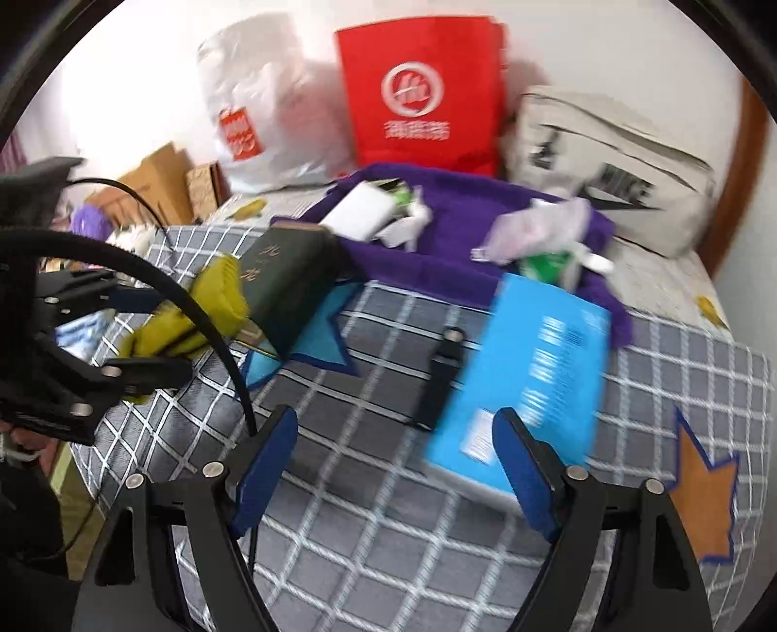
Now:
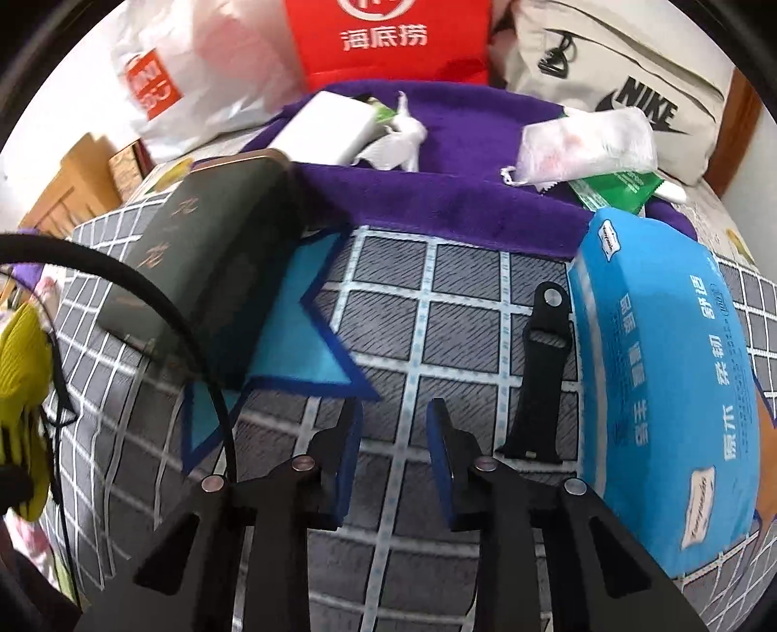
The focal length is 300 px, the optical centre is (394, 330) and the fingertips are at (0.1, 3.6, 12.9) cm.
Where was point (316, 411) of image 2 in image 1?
[323, 376]
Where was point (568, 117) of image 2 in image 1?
[530, 208]
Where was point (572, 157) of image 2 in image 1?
[523, 241]
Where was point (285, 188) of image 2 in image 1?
[329, 251]
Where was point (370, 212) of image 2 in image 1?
[378, 273]
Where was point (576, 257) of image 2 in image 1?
[495, 311]
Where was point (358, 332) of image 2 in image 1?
[356, 339]
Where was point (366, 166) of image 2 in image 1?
[379, 244]
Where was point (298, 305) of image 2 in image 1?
[325, 319]
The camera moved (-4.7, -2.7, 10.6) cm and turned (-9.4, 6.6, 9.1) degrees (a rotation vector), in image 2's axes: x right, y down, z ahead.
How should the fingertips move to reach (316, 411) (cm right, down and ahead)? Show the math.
Match in image 1: (323, 376)
Lens distortion: small
Corrected for the turn = (323, 376) rotated by (9.4, -6.6, -9.1) degrees = (291, 341)
Shift in y = 341 − 411 = -70 px
Pixels from centre = 341 − 330 = 11 px
Depth = (focal length × move down − pixels from centre × move ahead) / shift = (300 × (-2.7) − 11 × 10.6) / (-70) = (-810 − 116.6) / (-70) = -926.6 / (-70) = 13.2 cm
Right of the camera ≈ -3.6 cm
Down from the camera ≈ 3.7 cm
Offset = (right, down, depth) − fingertips = (-3.6, 3.7, 13.2) − (0.1, 3.6, 12.9) = (-3.7, 0.1, 0.3) cm
Would the fingertips close on that exact spot? maybe
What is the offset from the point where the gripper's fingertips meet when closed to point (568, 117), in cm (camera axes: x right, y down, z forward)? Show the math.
Match in image 1: (530, 208)
Lens distortion: too large to triangulate
Depth by eye ≈ 16.5 cm
Right of the camera ≈ 14.0 cm
Down from the camera ≈ -17.2 cm
Offset = (right, down, depth) − fingertips = (14.0, -17.2, 16.5) − (0.1, 3.6, 12.9) = (13.9, -20.8, 3.6) cm
Would the fingertips close on that exact spot? no
